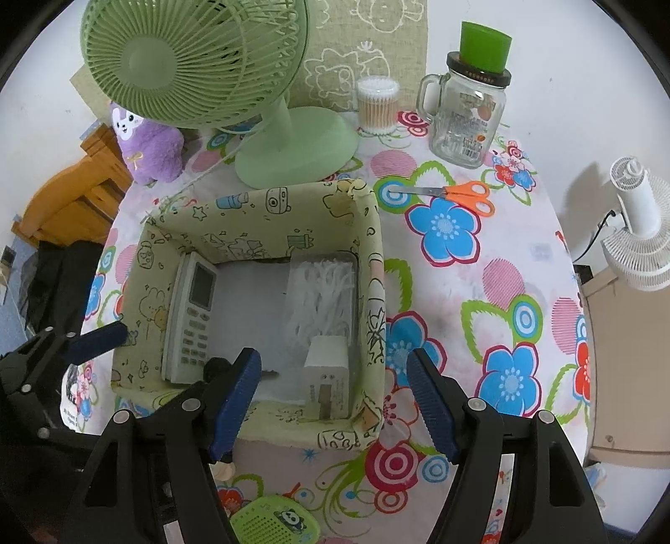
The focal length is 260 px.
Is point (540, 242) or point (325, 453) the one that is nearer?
point (325, 453)

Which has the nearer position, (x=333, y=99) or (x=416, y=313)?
(x=416, y=313)

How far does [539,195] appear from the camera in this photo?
247 millimetres

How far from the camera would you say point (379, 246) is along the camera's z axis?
14.1 centimetres

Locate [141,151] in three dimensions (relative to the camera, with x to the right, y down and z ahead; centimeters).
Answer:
(-29.2, -20.6, 27.2)

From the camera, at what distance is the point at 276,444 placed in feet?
0.363

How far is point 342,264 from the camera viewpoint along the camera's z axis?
0.707ft

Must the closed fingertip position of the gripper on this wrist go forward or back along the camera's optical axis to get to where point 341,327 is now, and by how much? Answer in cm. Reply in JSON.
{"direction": "forward", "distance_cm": 7.4}

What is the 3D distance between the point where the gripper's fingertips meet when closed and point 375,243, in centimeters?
6.6

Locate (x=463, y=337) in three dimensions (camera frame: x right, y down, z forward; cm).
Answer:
(11.6, 4.6, 20.6)

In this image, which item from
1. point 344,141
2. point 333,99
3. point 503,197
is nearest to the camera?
point 503,197

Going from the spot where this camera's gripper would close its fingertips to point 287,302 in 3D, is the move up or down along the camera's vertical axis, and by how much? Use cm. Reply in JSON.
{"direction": "up", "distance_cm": 2.3}

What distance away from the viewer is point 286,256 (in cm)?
22.9

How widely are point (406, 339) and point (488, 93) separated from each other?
0.851ft

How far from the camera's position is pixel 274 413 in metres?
0.144

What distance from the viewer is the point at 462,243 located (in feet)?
0.779

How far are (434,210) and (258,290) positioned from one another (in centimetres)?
20.0

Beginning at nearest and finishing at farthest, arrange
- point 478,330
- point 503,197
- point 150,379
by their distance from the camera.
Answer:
point 150,379 → point 478,330 → point 503,197

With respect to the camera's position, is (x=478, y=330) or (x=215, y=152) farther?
(x=215, y=152)

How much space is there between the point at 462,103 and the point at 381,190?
0.141 meters

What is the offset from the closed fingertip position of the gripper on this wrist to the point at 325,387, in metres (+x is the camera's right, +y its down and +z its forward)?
(-0.005, 0.021, 0.010)

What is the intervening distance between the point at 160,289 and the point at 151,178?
0.933ft

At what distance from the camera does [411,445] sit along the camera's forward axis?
18.0cm

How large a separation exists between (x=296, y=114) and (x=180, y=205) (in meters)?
0.213

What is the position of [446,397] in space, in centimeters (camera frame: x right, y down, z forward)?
(3.9, 3.9, 7.8)

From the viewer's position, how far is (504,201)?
250 millimetres

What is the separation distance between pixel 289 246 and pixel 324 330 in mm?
76
